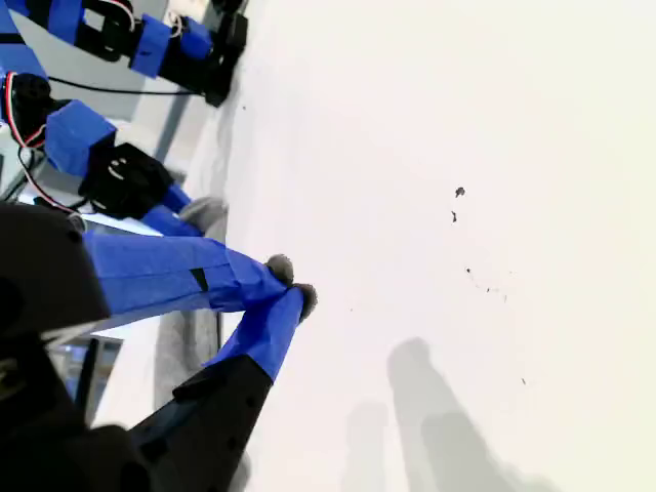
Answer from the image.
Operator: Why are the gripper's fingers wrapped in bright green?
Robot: They're blue, not green.
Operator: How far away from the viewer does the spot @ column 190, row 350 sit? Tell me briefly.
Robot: About 0.338 m from the camera.
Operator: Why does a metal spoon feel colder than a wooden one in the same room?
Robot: Metal conducts heat away from your hand faster than wood does.
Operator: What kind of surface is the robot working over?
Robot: A plain white surface with a few dark specks
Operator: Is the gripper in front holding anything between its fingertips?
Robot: No, its fingertips are nearly closed together with nothing visible between them.
